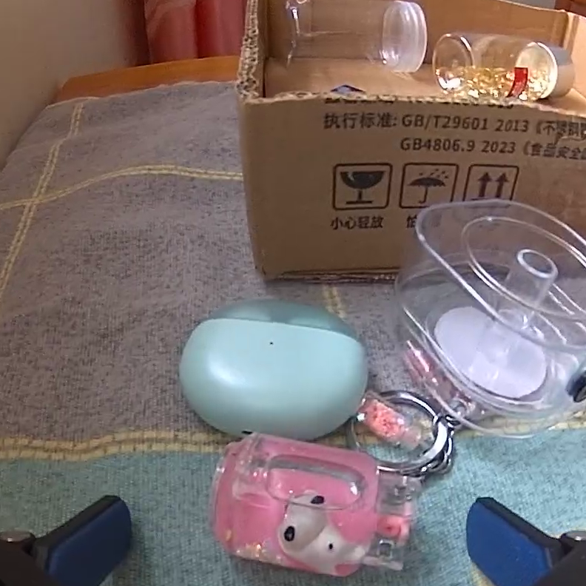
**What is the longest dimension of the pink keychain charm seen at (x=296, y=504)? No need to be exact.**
Approximately 0.05 metres.

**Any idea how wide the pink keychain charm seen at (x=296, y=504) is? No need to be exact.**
It's about 0.03 metres across.

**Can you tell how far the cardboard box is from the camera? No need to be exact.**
0.18 metres from the camera.

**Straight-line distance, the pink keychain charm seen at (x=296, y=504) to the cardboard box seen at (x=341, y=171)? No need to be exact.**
Roughly 0.11 metres.

